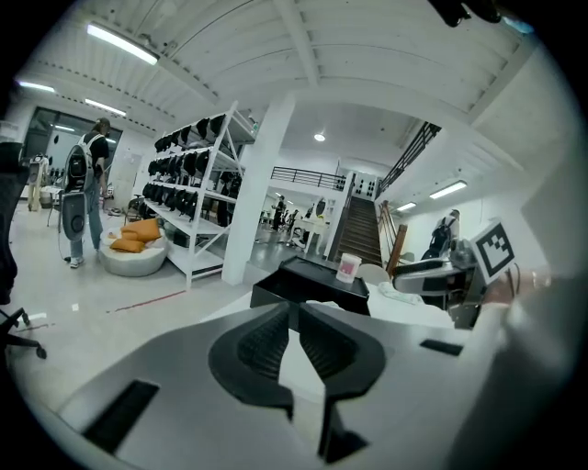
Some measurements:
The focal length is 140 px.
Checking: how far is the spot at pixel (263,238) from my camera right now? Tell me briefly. 3.74 metres or so.
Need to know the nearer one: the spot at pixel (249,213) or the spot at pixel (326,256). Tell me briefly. I'd say the spot at pixel (249,213).
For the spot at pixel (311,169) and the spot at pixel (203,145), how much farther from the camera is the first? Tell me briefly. Something like 5.80 metres.
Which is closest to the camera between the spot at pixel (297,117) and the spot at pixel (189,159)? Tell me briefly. the spot at pixel (189,159)
